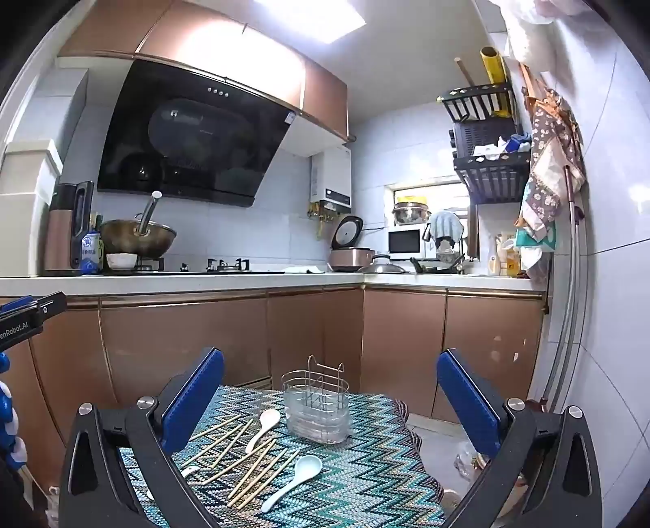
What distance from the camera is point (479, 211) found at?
1.368 meters

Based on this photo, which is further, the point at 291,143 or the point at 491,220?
the point at 291,143

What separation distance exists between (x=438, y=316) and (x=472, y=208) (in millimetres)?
810

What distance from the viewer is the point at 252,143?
3.506 feet

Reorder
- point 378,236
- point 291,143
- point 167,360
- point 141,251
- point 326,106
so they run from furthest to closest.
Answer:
point 378,236 → point 291,143 → point 326,106 → point 141,251 → point 167,360

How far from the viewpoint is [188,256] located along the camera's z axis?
3.746ft

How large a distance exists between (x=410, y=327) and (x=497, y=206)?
0.972 meters

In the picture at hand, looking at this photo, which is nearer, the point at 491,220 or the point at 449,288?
the point at 449,288

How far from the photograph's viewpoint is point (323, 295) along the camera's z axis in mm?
1083

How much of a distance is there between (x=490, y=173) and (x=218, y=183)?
52.26 inches

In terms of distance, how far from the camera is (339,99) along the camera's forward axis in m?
1.357

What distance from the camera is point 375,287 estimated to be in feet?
4.166

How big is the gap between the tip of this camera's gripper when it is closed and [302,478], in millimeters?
369

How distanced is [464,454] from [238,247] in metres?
1.558

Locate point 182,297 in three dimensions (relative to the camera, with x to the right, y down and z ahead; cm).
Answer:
(-42.5, 5.8, 62.6)

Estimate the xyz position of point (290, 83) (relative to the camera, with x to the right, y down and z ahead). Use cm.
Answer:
(-21.9, -104.4, 104.9)

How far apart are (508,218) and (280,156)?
1555 mm

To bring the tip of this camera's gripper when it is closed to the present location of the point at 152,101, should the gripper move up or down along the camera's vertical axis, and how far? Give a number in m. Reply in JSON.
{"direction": "up", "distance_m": 0.736}

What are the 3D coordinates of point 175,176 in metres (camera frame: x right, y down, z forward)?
(-0.729, -0.472, 0.943)

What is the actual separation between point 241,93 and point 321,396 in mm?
1210

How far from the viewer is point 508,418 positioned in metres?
0.063

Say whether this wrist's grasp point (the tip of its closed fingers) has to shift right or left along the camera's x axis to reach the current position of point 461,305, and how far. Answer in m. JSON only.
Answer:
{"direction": "right", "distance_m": 0.566}

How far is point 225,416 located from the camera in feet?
1.678

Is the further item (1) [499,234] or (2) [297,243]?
(2) [297,243]

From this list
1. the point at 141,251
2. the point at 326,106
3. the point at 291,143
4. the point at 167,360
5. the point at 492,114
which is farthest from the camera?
the point at 291,143

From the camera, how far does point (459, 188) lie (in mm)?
1547

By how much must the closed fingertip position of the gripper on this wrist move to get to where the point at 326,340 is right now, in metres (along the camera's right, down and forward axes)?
(-0.022, 0.250, 0.979)
